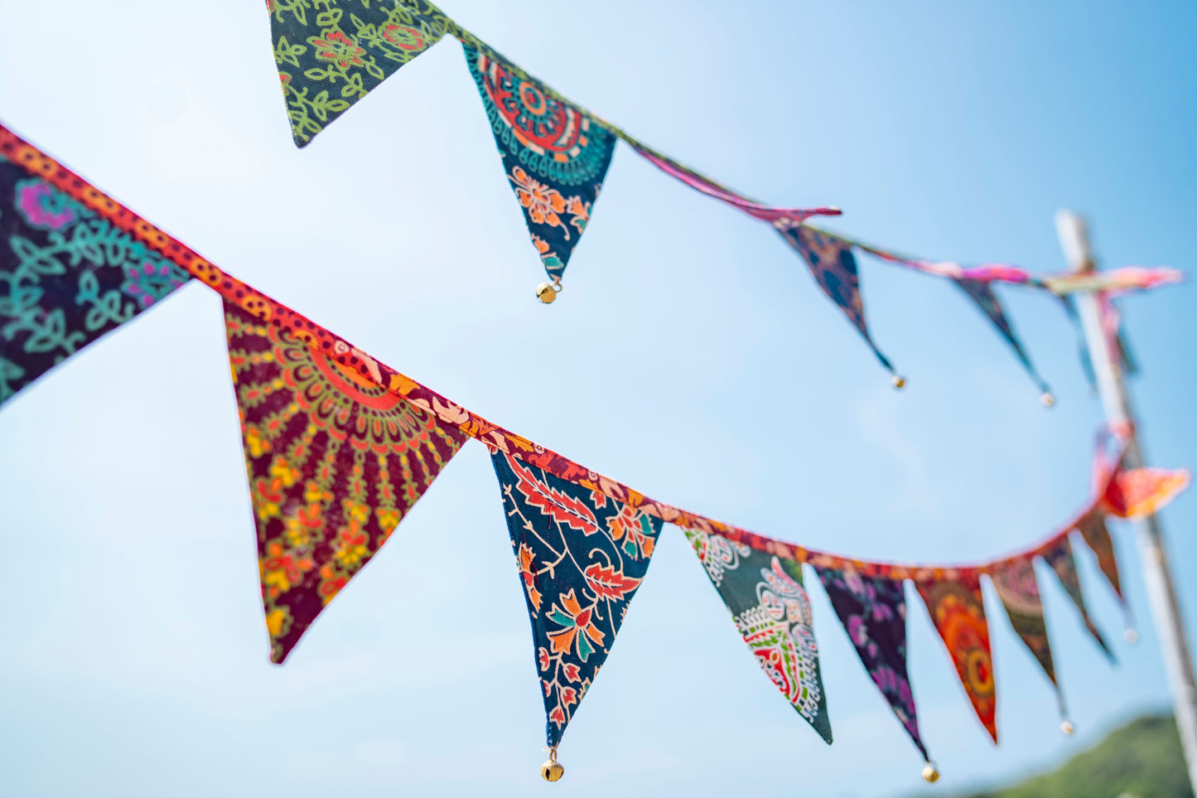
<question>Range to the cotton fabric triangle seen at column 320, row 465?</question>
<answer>Approx. 0.527 metres</answer>
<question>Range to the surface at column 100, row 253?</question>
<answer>Approx. 0.477 metres</answer>
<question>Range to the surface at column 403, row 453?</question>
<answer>Approx. 0.573 metres</answer>
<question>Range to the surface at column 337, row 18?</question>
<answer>Approx. 0.658 metres</answer>
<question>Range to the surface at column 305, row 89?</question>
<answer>Approx. 0.609 metres</answer>
